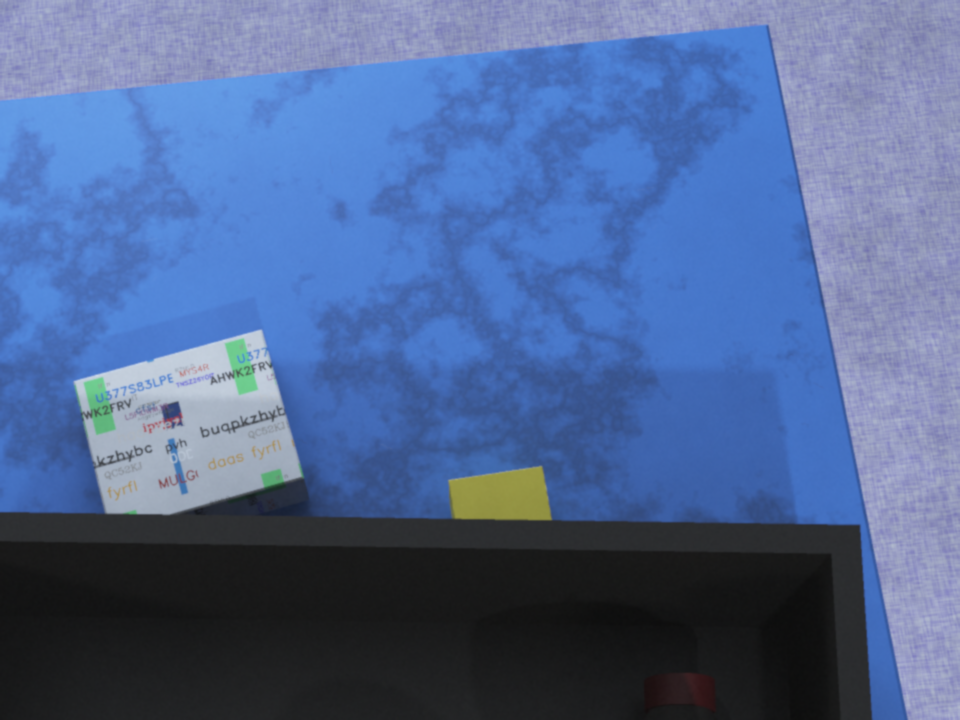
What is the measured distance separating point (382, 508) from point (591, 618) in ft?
0.359

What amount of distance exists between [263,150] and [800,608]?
0.346m

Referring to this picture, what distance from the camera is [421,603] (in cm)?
82.6

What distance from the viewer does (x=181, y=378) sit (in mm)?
868

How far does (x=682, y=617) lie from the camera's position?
0.841 m

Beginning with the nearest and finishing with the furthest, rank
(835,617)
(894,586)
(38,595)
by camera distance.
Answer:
1. (835,617)
2. (38,595)
3. (894,586)

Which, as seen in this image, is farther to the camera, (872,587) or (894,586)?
(894,586)

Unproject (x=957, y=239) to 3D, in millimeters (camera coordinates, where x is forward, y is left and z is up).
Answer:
(1783, -442, 112)

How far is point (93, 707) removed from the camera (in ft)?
2.759

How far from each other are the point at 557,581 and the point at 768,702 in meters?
0.123

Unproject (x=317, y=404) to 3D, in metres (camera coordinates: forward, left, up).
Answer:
(0.898, 0.076, -0.021)

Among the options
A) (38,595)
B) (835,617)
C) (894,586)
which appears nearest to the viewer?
(835,617)

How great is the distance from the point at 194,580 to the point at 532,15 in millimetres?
1169

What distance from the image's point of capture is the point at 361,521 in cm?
75.1

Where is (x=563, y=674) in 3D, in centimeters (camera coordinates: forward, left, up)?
(84.7, -3.7, -13.8)

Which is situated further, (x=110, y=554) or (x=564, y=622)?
(x=564, y=622)

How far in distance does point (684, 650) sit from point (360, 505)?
160 millimetres

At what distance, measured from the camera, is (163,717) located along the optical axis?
839mm

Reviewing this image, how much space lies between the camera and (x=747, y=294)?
91.9 centimetres

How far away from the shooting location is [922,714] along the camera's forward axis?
161.7 centimetres

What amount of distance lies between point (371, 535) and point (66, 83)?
1.196 meters

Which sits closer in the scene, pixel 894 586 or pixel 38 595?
pixel 38 595

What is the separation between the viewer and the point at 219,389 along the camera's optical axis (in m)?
0.866
